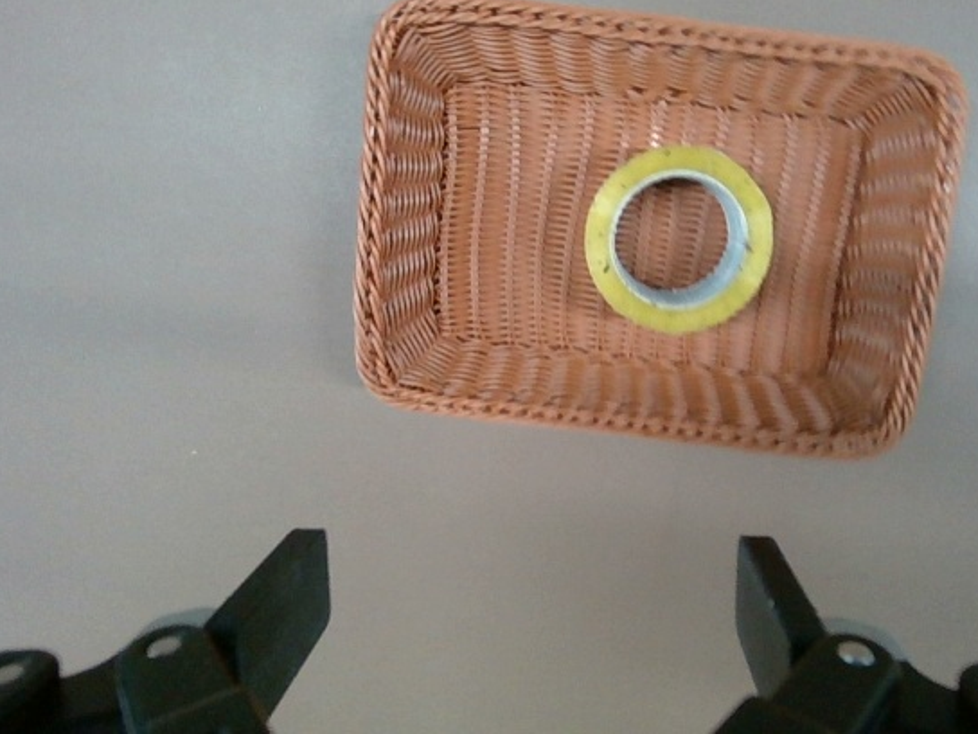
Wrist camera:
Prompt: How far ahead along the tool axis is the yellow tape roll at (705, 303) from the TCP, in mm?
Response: Approx. 267 millimeters

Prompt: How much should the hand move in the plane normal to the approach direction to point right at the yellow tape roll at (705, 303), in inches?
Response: Right by 3.5 inches, up by 1.7 inches

